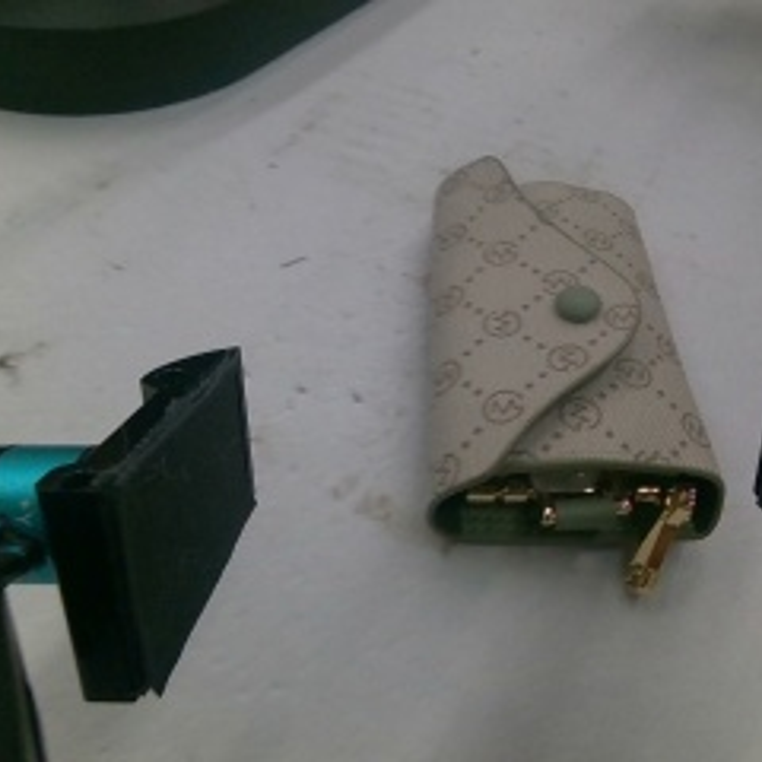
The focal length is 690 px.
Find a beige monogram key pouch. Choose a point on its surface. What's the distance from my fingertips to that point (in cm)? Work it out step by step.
Where the fingertips would meet: at (503, 426), depth: about 11.4 cm
Beige monogram key pouch: at (573, 461), depth: about 13.8 cm
Ahead = object depth - fingertip depth = 13.8 - 11.4 = 2.4 cm
Right of the fingertips: about 1.6 cm
Down from the fingertips: about 0.9 cm
Distance = sqrt(ahead^2 + right^2 + down^2) = sqrt(2.4^2 + 1.6^2 + 0.9^2) = 3.0 cm
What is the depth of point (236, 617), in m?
0.139
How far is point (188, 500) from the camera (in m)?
0.083
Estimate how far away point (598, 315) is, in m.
0.158
